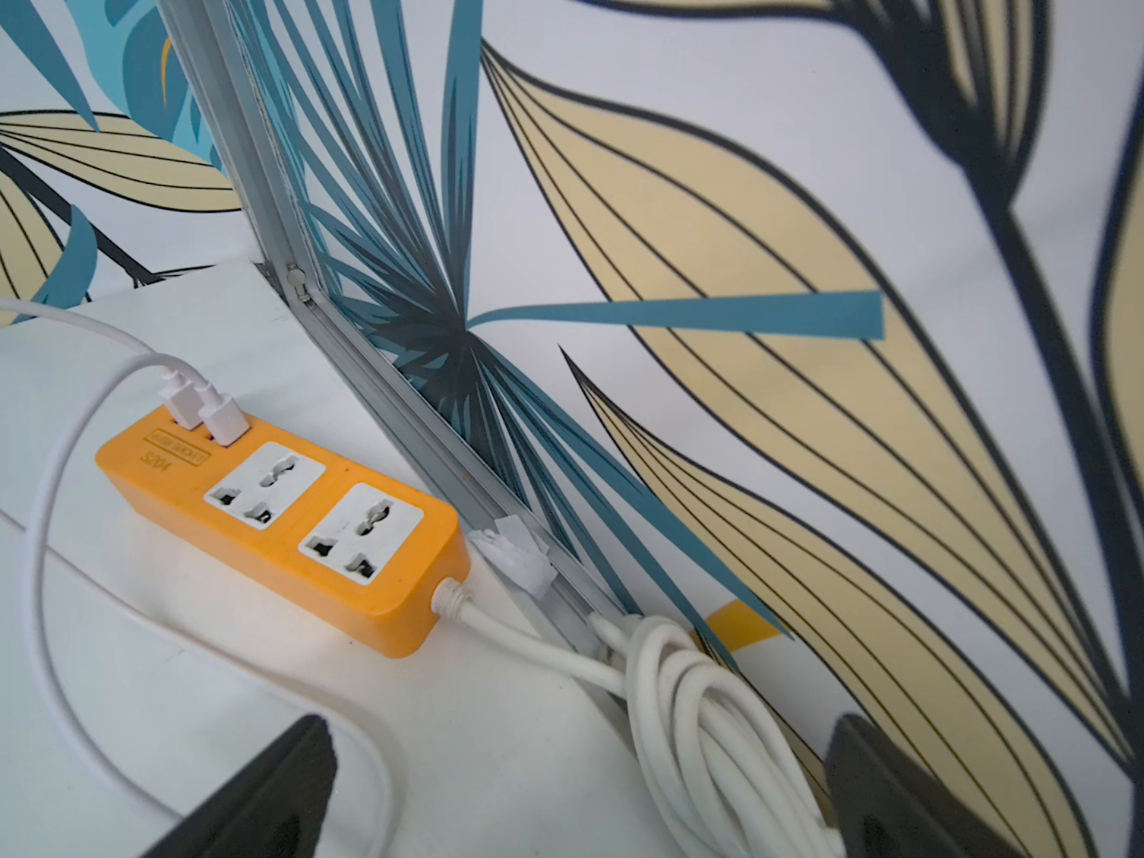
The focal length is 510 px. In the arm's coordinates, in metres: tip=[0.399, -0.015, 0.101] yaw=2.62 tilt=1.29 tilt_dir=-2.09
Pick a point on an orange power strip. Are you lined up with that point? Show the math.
Orange power strip: at (349, 542)
Going straight down, the gripper lands at: (577, 856)
Offset right in the image ≈ -0.086 m
Offset up in the image ≈ 0.081 m
Image right, in the arm's axes = (cos(yaw), sin(yaw)) = (cos(2.62), sin(2.62)) = (-0.867, 0.498)
Image up, in the arm's axes = (-sin(yaw), cos(yaw)) = (-0.498, -0.867)
Move = offset right · image right + offset up · image up = -0.086 · (-0.867, 0.498) + 0.081 · (-0.498, -0.867) = (0.034, -0.113) m
Target = tip + move = (0.399, -0.015) + (0.034, -0.113) = (0.433, -0.128) m
Length of the move = √(0.034² + (-0.113)²) = 0.118 m
Lined up (within 0.02 m)? 0.118 ≥ 0.02, so no
